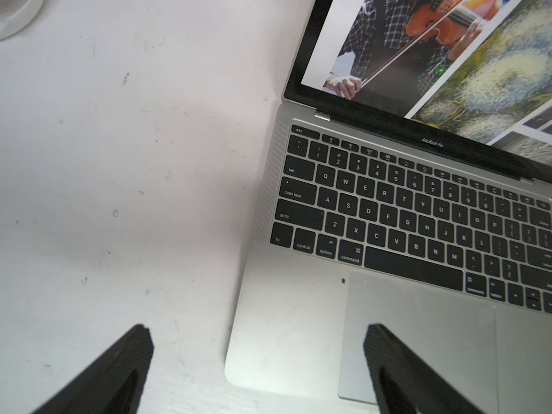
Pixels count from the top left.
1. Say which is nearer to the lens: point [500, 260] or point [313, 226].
point [313, 226]
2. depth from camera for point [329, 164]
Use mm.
about 211mm
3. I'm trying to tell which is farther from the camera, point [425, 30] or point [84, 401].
point [425, 30]
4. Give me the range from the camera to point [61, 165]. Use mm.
about 167mm
